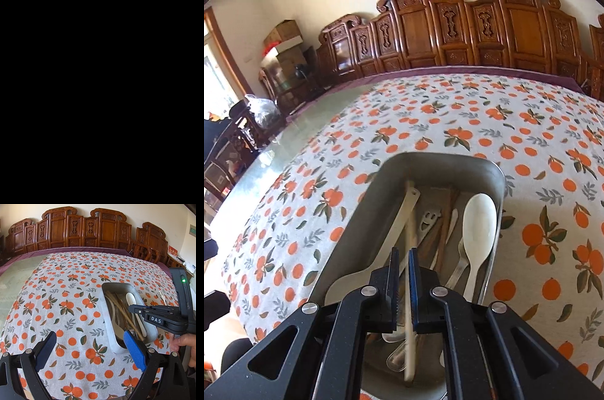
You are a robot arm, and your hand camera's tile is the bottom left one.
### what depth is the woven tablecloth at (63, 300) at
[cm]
29.3 cm

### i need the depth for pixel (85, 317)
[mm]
263 mm

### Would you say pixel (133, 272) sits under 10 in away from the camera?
nope

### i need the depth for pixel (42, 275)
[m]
0.379 m

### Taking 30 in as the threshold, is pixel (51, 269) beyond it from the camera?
nope

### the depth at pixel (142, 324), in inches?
10.2 in

